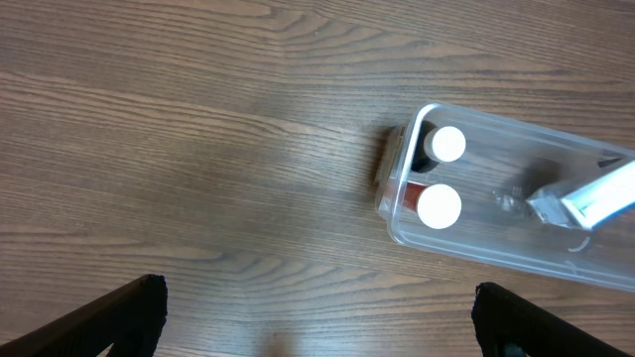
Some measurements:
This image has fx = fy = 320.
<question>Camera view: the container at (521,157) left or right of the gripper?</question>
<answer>right</answer>
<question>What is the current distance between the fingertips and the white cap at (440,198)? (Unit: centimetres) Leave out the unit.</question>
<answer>17.9</answer>
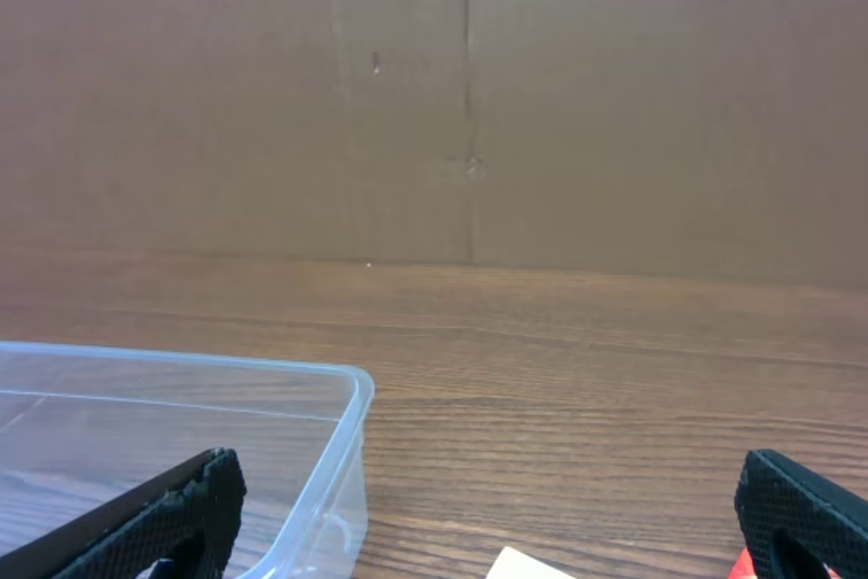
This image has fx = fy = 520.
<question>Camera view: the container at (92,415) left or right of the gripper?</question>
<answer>left</answer>
